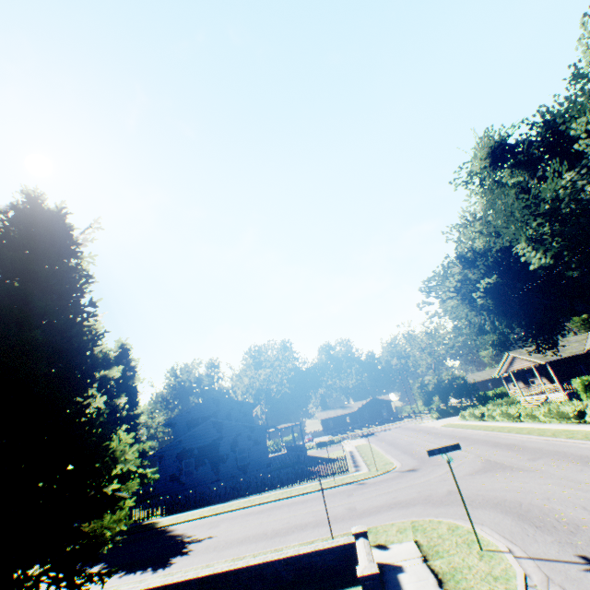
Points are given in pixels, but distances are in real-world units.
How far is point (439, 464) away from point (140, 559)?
17.1 m

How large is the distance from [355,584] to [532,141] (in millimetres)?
27258

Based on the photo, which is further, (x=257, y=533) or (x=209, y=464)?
(x=209, y=464)

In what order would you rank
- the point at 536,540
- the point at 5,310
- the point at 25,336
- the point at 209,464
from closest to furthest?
the point at 536,540 → the point at 25,336 → the point at 5,310 → the point at 209,464

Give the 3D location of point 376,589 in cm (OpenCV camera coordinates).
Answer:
(169, 610, 611)

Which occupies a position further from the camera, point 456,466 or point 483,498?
point 456,466

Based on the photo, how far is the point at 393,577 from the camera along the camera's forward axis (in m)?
7.49

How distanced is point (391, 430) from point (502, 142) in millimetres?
42873

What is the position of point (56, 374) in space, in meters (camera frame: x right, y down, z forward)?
(-8.42, 2.82, 10.42)

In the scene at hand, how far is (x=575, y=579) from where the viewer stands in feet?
19.8

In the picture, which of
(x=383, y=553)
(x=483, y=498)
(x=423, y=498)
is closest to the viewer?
(x=383, y=553)

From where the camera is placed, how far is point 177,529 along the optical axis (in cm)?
1809

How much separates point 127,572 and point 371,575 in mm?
12706

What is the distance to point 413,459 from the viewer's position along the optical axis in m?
21.9

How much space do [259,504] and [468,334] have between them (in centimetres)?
2509

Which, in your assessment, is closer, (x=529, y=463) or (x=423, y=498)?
(x=423, y=498)

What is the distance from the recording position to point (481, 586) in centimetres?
637

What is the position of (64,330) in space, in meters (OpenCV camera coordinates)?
(-8.27, 1.27, 10.56)

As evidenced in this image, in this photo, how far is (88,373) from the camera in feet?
35.9

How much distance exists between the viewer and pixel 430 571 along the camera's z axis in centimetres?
738

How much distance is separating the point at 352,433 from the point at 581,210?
58814 millimetres

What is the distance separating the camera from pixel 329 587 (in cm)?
791

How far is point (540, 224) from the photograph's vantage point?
16.1m
